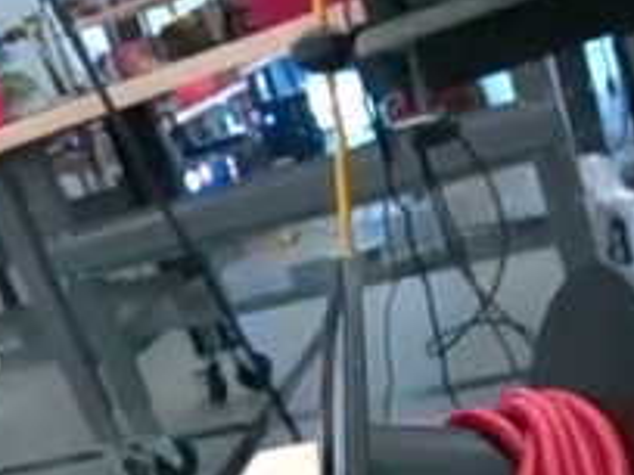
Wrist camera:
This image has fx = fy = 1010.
The surface at column 29, row 290 is how far from the camera (m)? Just the number.
2.47
Can you tell me which is farther away, the surface at column 57, row 439 or the surface at column 458, row 82?
surface at column 57, row 439
Is the separation between the surface at column 45, row 321 and the camera under 6 meters?
yes
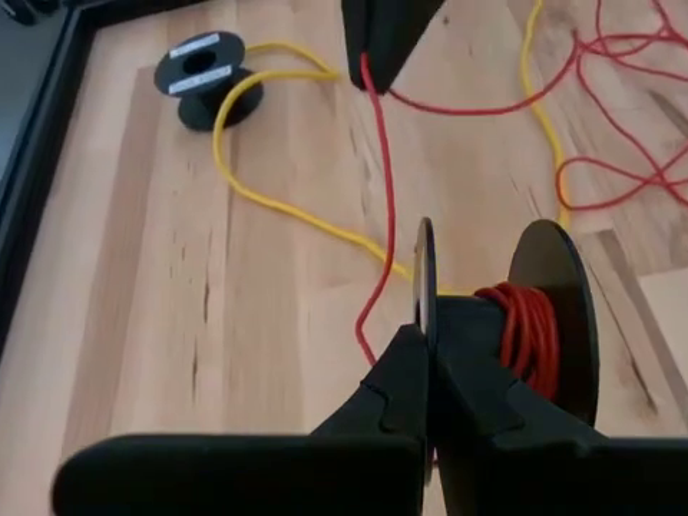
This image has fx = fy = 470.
The surface at column 40, row 69 is how far from the camera (m)? Just the number.
0.41
Can you tell me which is farther away, the surface at column 356, row 452 or the surface at column 350, row 136?
surface at column 350, row 136
Is the separation between the surface at column 49, row 275 and the camera under 0.2 meters?
no
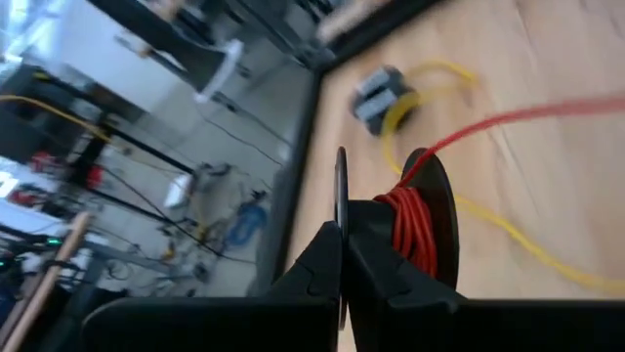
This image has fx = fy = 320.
The surface at column 195, row 230 is how far from the camera (m)? Just the number.
2.47
Can you tell me which is farther away, the surface at column 318, row 242 or the surface at column 476, row 148?
surface at column 476, row 148
Is the separation between the surface at column 110, row 54 and the camera under 2 meters?
no
